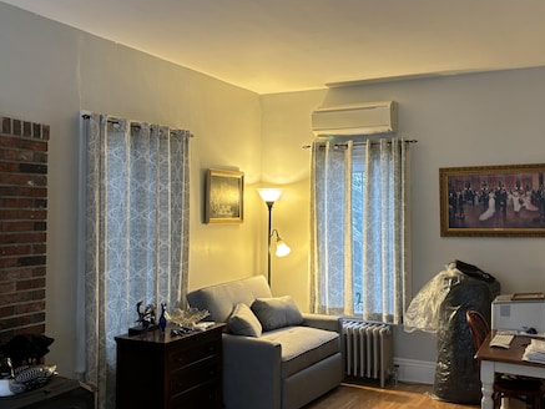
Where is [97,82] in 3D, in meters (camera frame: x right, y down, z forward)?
(-1.18, -0.83, 3.94)

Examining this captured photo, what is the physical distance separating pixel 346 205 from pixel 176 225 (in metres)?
1.65

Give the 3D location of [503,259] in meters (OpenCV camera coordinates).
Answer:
(1.93, 0.46, 4.68)

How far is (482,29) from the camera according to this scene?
11.8 ft

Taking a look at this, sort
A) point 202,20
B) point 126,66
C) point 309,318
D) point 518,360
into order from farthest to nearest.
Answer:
1. point 309,318
2. point 126,66
3. point 202,20
4. point 518,360

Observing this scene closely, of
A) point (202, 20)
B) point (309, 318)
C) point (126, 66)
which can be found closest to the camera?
point (202, 20)

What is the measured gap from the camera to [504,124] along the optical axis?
470cm

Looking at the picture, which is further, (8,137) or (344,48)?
(344,48)

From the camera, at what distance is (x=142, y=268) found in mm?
4143

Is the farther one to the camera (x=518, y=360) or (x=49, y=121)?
(x=49, y=121)

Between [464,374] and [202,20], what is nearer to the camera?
[202,20]

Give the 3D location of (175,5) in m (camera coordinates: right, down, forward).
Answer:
(-0.55, -1.14, 3.29)

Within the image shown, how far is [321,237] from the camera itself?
542 centimetres

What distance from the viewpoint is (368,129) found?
510cm

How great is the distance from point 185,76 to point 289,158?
1.44m

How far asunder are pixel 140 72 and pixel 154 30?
0.58 meters

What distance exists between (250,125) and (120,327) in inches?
97.0

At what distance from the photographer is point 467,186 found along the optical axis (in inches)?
190

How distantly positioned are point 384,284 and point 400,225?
1.83 feet

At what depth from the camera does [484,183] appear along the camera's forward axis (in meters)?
4.76

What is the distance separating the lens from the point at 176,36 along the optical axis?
3.88m

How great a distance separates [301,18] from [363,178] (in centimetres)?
214

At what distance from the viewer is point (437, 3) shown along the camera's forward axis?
315 centimetres
